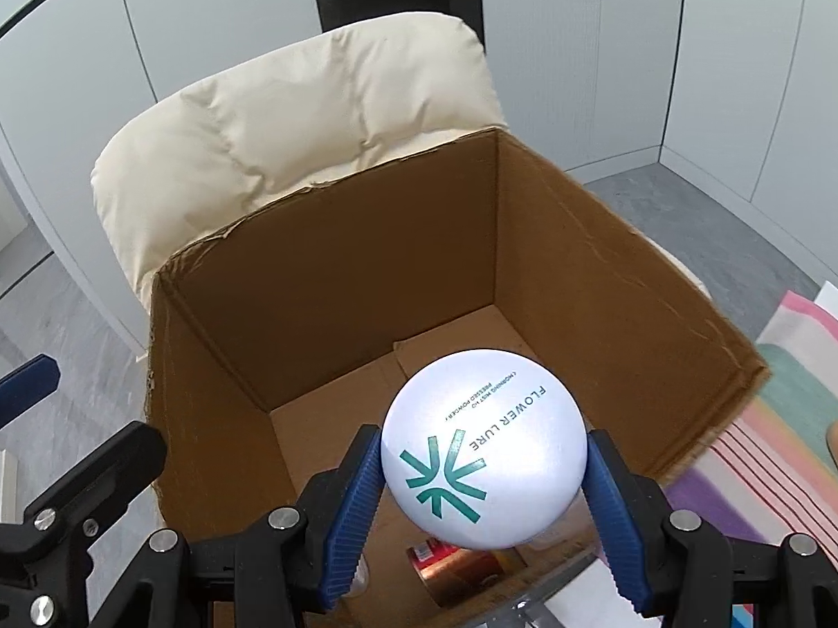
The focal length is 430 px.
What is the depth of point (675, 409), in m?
0.272
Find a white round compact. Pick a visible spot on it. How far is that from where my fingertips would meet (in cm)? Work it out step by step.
Where the fingertips would meet: pixel (482, 443), depth ≈ 12.9 cm
White round compact: pixel (481, 448), depth ≈ 10.8 cm
Ahead = object depth - fingertip depth = 10.8 - 12.9 = -2.1 cm
Right of the fingertips ≈ 0.0 cm
Down from the fingertips ≈ -0.5 cm
Straight-line distance = √(ahead² + right² + down²) = √((-2.1)² + 0.0² + (-0.5)²) = 2.2 cm
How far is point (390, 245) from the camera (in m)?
0.351
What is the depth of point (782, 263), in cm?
110.1
